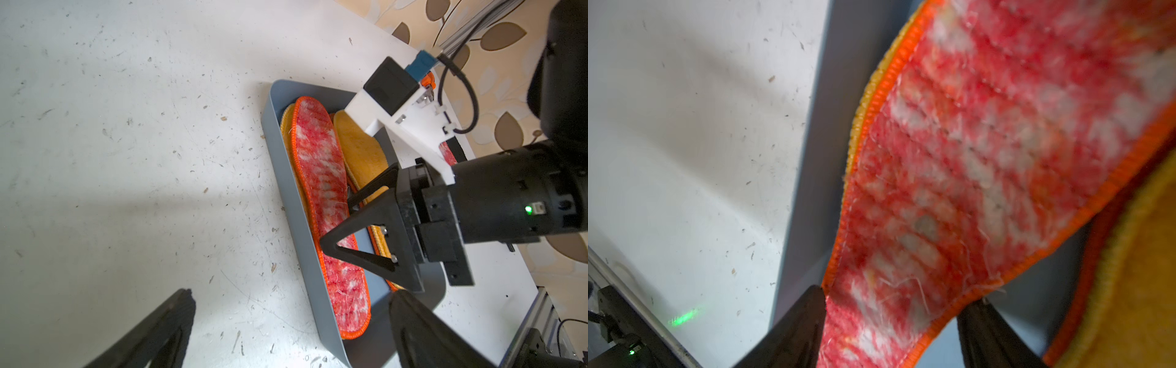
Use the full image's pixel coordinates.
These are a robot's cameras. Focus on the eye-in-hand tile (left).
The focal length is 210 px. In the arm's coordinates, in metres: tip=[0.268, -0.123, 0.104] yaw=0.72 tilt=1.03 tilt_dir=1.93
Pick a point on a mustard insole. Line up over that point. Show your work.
Mustard insole: at (359, 149)
Spot straight below the gripper: (235, 295)
Offset right in the picture ≈ 0.140 m
Offset up in the picture ≈ 0.164 m
Picture right, in the arm's axes = (cos(yaw), sin(yaw)) = (cos(0.72), sin(0.72)) = (0.752, 0.659)
Picture up, in the arm's axes = (-sin(yaw), cos(yaw)) = (-0.659, 0.752)
Move = offset right × picture right + offset up × picture up = 0.140 × (0.752, 0.659) + 0.164 × (-0.659, 0.752) = (-0.003, 0.216) m
Goal = tip + move = (0.268, -0.123) + (-0.003, 0.216) = (0.265, 0.093) m
Length of the move = √((-0.003)² + 0.216²) = 0.216 m
Lined up already (within 0.02 m)? 0.216 ≥ 0.02, so no
